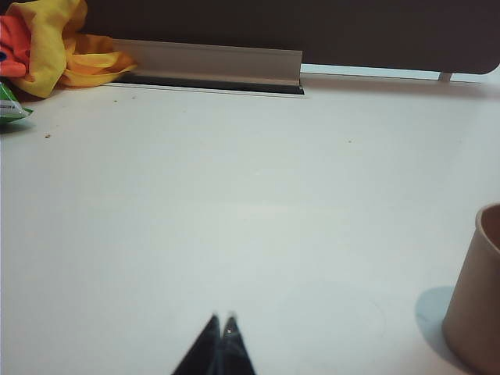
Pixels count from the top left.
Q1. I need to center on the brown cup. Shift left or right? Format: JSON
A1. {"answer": "right"}

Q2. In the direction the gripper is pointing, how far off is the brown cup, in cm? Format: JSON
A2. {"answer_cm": 8.7}

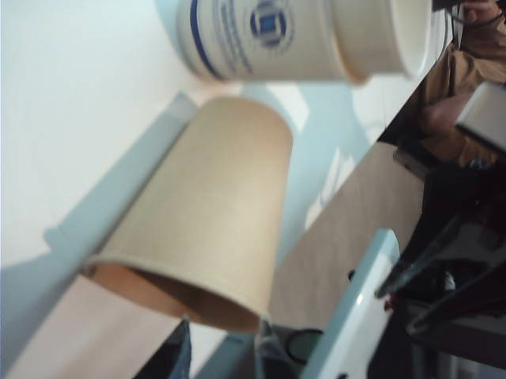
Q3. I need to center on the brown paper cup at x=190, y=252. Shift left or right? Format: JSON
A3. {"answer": "left"}

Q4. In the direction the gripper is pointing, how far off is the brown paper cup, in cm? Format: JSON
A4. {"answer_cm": 3.3}

